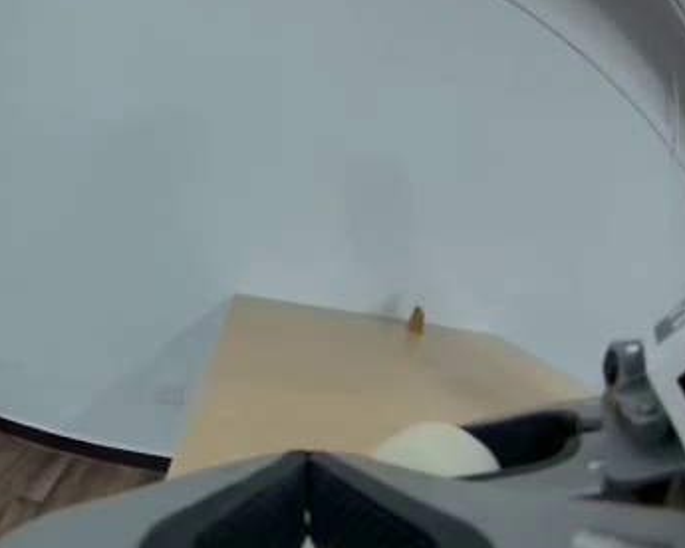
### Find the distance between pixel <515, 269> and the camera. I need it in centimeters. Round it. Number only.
105

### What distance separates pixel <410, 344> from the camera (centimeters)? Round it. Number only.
71

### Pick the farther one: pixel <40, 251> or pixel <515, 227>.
pixel <515, 227>

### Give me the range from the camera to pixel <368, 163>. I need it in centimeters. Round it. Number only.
84

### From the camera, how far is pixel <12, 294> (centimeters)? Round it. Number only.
58

